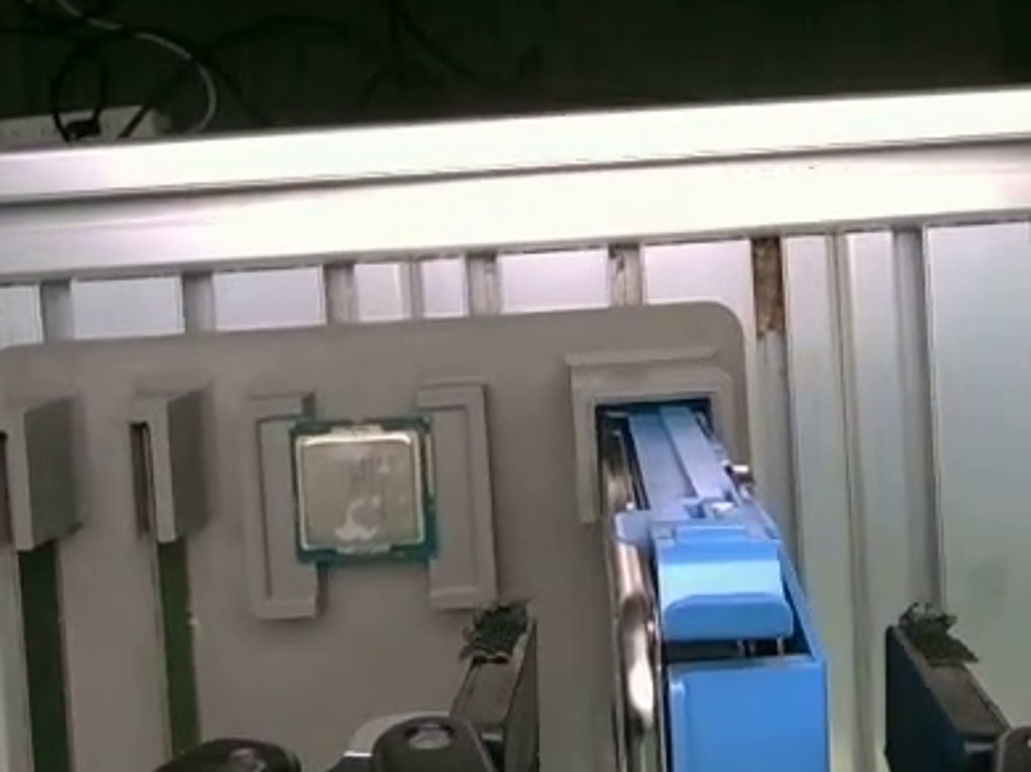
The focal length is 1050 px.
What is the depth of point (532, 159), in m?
0.291
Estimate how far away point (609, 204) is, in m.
0.292
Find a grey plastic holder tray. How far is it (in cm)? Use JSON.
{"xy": [165, 434], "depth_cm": 26.0}
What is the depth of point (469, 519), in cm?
27.6
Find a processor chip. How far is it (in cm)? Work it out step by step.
Position in the image: (363, 493)
Edges: (361, 425), (365, 557)
Span in the image = √((365 - 361)² + (557 - 425)²) = 132 px
Physical span ≈ 3.5 cm
Depth = focal length × physical span / span in the image = 1050 × 3.5 / 132 = 27.8 cm
